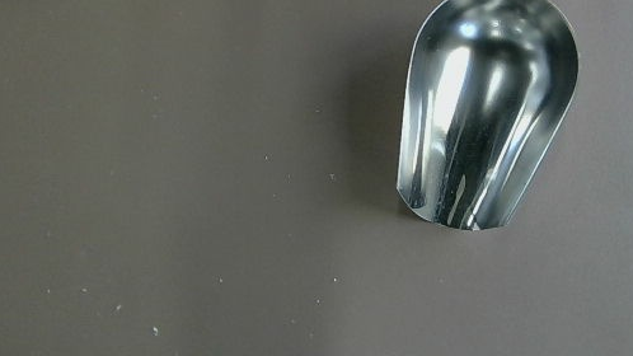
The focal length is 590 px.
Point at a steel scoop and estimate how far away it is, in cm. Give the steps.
Location: (493, 60)
Opposite edges: (430, 16), (574, 45)
Apparent size = sqrt((574 - 430)^2 + (45 - 16)^2) = 147 px
True size: about 8.4 cm
Distance = focal length * true size / apparent size = 590 * 8.4 / 147 = 33.7 cm
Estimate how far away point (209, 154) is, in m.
0.372
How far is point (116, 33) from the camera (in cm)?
38.6
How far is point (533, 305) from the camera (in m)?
0.354
